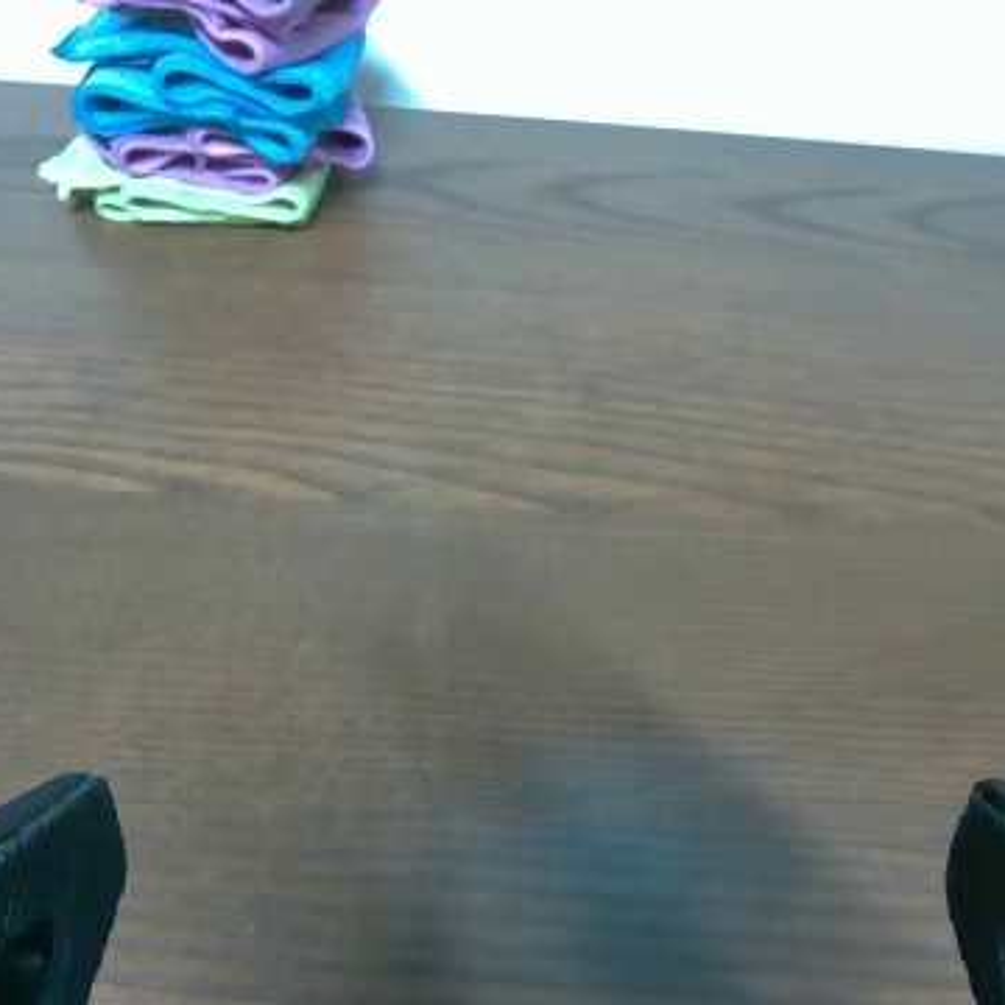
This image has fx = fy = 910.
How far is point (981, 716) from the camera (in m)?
0.276
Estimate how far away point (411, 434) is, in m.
0.345
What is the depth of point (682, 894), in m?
0.229
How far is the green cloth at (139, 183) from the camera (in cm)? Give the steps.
Actual span ≈ 13.8 cm
Opposite edges: (39, 172), (314, 203)
Span in pixels = sqrt((314 - 39)^2 + (203 - 172)^2) = 277 px
Distance = focal length * actual span / span in pixels = 910 * 13.8 / 277 = 45.3 cm
